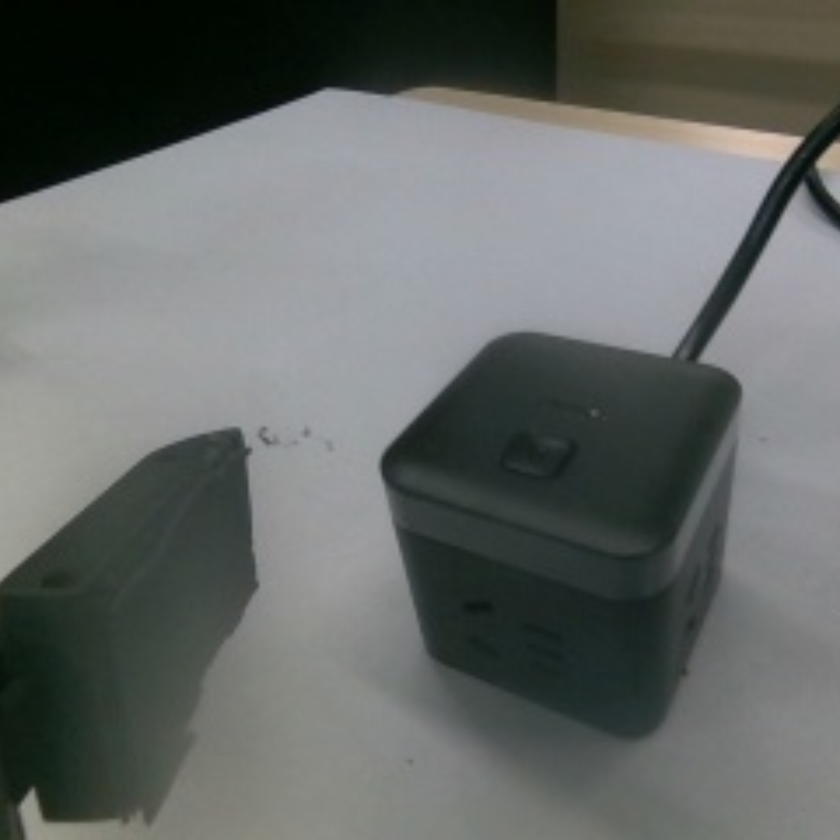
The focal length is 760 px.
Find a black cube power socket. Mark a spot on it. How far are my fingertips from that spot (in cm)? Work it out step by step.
Where the fingertips would meet: pixel (542, 463), depth ~ 11.2 cm
Black cube power socket: pixel (565, 509), depth ~ 13.3 cm
Forward = object depth - fingertip depth = 13.3 - 11.2 = 2.1 cm
Right of the fingertips ~ 0.6 cm
Down from the fingertips ~ 0.9 cm
Distance = sqrt(forward**2 + right**2 + down**2) = sqrt(2.1**2 + 0.6**2 + 0.9**2) = 2.4 cm
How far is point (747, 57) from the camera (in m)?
1.396
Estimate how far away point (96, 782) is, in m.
0.069
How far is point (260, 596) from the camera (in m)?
0.201
